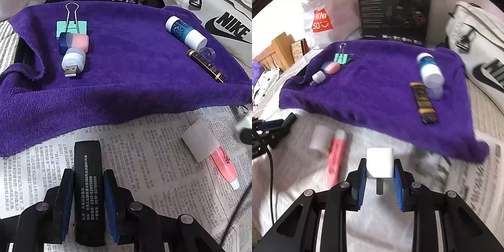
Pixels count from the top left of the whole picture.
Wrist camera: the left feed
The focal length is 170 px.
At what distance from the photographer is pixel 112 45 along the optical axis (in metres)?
0.211

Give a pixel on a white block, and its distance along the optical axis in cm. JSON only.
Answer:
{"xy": [199, 140], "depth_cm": 14.4}

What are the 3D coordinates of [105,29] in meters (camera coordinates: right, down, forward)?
(-0.025, -0.153, 0.235)

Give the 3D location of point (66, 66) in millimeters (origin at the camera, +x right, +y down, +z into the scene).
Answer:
(-57, -61, 154)

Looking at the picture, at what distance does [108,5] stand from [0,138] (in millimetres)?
266

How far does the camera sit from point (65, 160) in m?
0.126

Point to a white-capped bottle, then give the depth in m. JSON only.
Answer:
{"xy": [185, 31], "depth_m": 0.248}

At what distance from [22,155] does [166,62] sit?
209 millimetres

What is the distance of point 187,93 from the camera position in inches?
6.13

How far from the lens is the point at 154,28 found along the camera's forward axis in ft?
0.909

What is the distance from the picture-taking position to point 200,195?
0.138 meters

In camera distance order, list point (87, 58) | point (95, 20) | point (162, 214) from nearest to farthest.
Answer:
point (162, 214)
point (87, 58)
point (95, 20)

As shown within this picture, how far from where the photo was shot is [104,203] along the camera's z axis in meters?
0.106

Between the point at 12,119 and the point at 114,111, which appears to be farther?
the point at 114,111

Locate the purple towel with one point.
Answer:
[118, 83]

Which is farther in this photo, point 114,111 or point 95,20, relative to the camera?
point 95,20

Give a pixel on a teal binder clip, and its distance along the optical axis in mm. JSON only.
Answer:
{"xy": [71, 25], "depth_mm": 194}

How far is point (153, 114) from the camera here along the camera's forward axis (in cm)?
17.2

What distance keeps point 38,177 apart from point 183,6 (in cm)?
41.7

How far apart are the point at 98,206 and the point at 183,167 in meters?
0.087

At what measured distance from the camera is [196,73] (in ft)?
0.752
